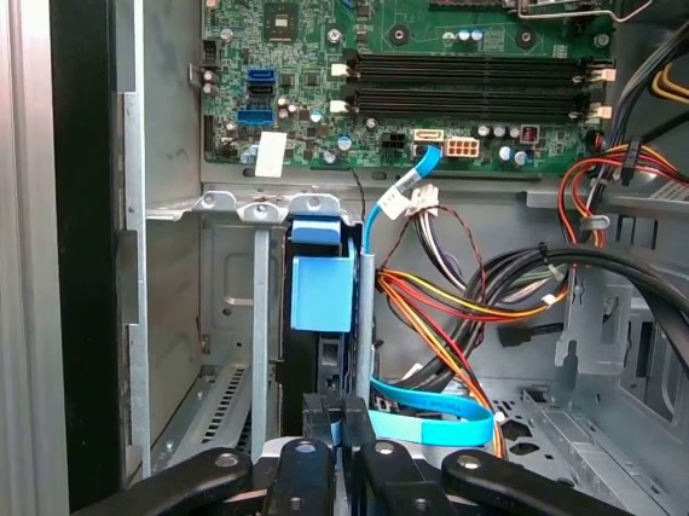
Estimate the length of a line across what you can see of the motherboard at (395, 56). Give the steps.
Actual size ≈ 24.4 cm
Opposite edges: (202, 56), (611, 56)
Size in pixels = 611 - 202 = 409 px
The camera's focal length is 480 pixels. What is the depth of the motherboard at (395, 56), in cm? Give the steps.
Depth = focal length × actual size / size in pixels = 480 × 24.4 / 409 = 28.6 cm
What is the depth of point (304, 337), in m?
0.173
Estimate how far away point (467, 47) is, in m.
0.284
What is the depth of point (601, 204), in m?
0.273
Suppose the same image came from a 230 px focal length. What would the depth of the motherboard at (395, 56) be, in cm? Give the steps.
Depth = focal length × actual size / size in pixels = 230 × 24.4 / 409 = 13.7 cm
